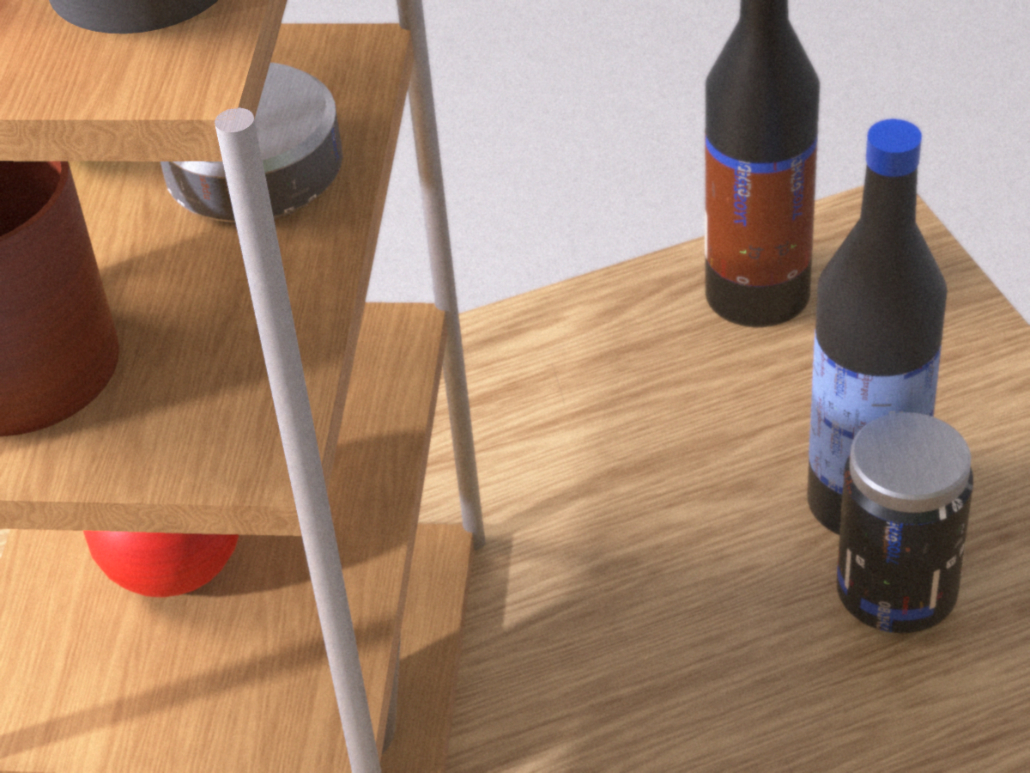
- Where along the depth axis is the bottle at 874,318, counting from the camera?
- 47.4 in
- Which one is farther, camera-wise: the mug at 49,301 or the jar at 904,522?
- The jar
- Tell me if the spot at 85,748 is nearer to the camera than 17 in. (yes/no)
- No
- Next, the distance between the bottle at 874,318 and the jar at 904,522.
- 4.7 in
